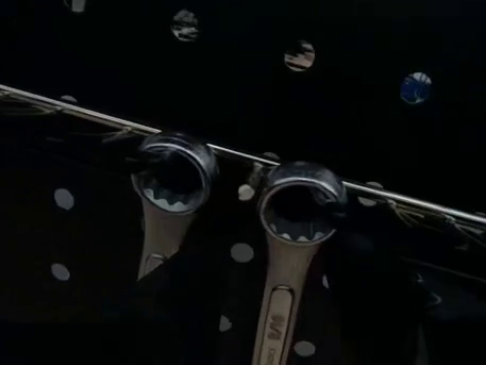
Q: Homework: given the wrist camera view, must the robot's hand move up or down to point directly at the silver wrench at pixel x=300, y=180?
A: Up
